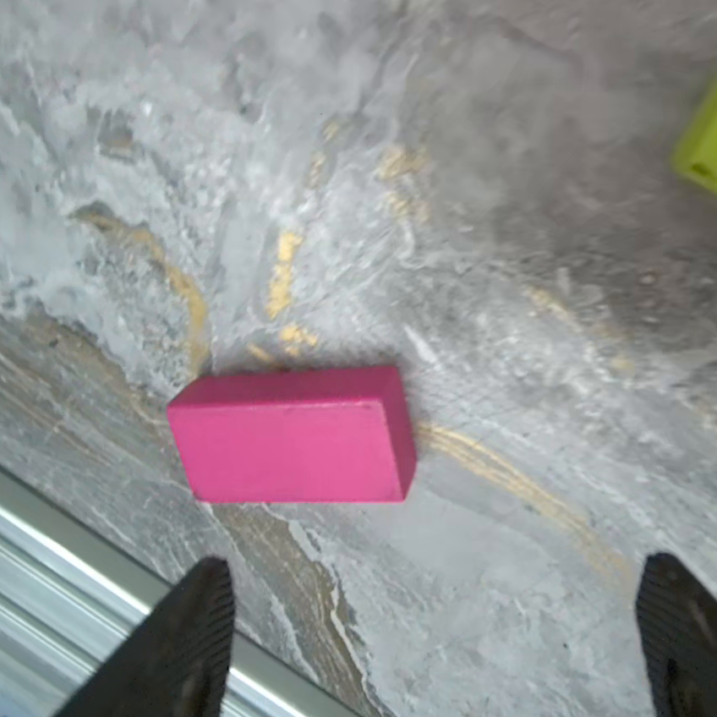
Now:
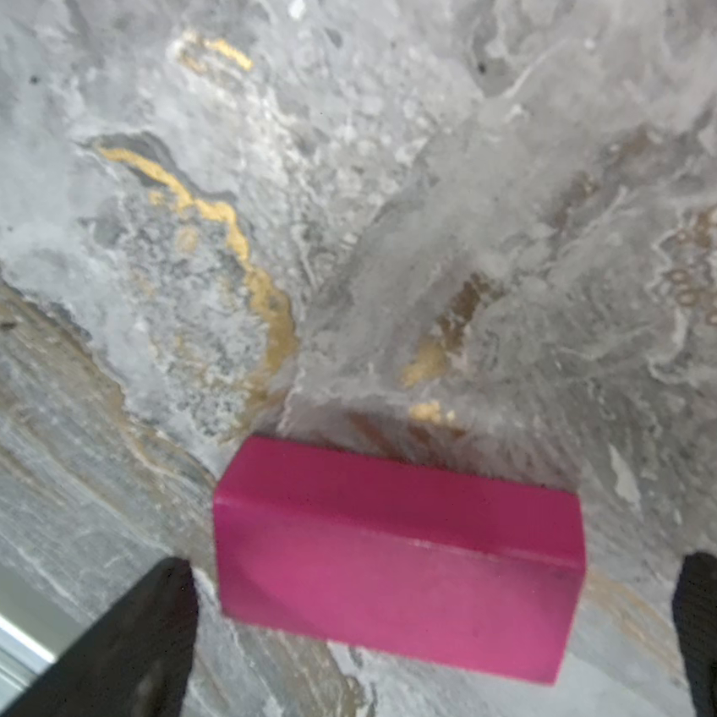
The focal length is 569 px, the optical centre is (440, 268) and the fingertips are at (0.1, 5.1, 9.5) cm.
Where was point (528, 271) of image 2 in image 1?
[310, 220]
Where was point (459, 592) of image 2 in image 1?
[318, 439]
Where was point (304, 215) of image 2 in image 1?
[185, 223]
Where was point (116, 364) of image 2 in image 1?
[114, 352]
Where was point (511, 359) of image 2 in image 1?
[323, 281]
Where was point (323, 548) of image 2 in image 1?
[233, 428]
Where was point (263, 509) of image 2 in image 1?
[193, 410]
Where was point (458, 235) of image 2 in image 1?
[266, 210]
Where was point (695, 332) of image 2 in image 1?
[417, 230]
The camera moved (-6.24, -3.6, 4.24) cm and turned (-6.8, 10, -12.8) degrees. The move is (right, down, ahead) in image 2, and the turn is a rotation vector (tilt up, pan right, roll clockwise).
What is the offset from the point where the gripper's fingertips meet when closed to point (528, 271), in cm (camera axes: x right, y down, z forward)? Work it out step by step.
Match in image 1: (310, 220)
Lens distortion: small
Without the rotation = (310, 220) rotated by (6.8, -10, 12.8) degrees = (220, 105)
Disparity in x = 220 - 528 = -308 px
Pixels from centre = 220 - 440 = -220 px
Depth = (focal length * move right - pixels from centre * move ahead) / disparity = (569 * (-6.24) - (-220) * 4.24) / (-308) = (-3550.56 - (-932.8)) / (-308) = -2617.76 / (-308) = 8.5 cm
Right of the camera = (x - centre x) * depth / focal length = (528 - 440) * 8.5 / 569 = 1.3 cm
Down from the camera = (y - centre y) * depth / focal length = (271 - 268) * 8.5 / 569 = 0.0 cm
Offset = (right, down, depth) - fingertips = (1.3, 0.0, 8.5) - (0.1, 5.1, 9.5) = (1.2, -5.1, -1.0) cm
Would closing now pinch that exact spot? no
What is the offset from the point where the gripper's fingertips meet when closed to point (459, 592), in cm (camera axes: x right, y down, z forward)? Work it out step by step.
Match in image 1: (318, 439)
Lens distortion: small
Without the rotation = (318, 439) rotated by (6.8, -10, 12.8) degrees = (185, 333)
Disparity in x = 185 - 459 = -274 px
Pixels from centre = 185 - 440 = -255 px
Depth = (focal length * move right - pixels from centre * move ahead) / disparity = (569 * (-6.24) - (-255) * 4.24) / (-274) = (-3550.56 - (-1081.2)) / (-274) = -2469.36 / (-274) = 9.0 cm
Right of the camera: about 0.3 cm
Down from the camera: about 4.8 cm
Offset = (right, down, depth) - fingertips = (0.3, 4.8, 9.0) - (0.1, 5.1, 9.5) = (0.2, -0.3, -0.5) cm
Would closing now pinch that exact spot? yes
